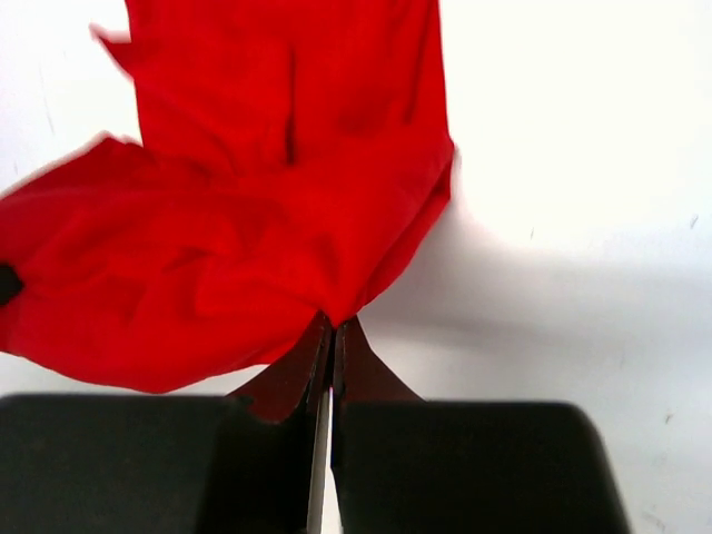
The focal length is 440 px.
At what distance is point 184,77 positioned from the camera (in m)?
0.299

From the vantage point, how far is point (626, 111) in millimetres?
234

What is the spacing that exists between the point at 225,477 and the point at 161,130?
12.70 inches

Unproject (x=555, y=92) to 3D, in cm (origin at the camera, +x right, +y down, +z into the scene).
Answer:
(11.3, -10.2, 24.5)

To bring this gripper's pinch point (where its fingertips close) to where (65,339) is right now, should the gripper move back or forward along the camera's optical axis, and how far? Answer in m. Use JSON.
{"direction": "forward", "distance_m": 0.039}

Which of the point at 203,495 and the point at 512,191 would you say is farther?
the point at 512,191

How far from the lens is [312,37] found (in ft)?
0.896

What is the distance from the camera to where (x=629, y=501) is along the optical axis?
0.871 ft

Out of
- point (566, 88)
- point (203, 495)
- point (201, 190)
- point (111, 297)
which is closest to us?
point (203, 495)

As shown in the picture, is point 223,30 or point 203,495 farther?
point 223,30

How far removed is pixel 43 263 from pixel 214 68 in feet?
0.560

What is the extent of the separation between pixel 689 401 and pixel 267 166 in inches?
11.29

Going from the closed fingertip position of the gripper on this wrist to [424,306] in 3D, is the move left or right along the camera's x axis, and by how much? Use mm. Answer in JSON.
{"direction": "right", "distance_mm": 52}

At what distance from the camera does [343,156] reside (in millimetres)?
262

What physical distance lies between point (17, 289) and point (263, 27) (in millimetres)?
212

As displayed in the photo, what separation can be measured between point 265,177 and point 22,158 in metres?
0.284

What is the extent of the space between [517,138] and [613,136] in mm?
50

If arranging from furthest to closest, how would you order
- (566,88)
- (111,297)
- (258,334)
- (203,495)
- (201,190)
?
(201,190)
(566,88)
(111,297)
(258,334)
(203,495)

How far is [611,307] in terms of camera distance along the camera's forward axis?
252mm

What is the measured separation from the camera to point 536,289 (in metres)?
0.265

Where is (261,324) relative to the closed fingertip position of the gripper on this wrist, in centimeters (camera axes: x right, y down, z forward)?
(-2.9, 0.2, 1.2)

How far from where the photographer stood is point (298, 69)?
278 millimetres

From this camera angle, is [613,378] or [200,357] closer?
[200,357]

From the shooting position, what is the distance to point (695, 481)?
0.824ft

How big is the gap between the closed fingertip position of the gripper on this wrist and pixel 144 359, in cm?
8.7

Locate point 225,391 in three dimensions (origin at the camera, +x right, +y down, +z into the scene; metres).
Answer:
(-0.108, 0.096, 0.357)

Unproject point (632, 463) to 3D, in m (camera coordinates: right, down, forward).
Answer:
(0.168, 0.115, 0.261)
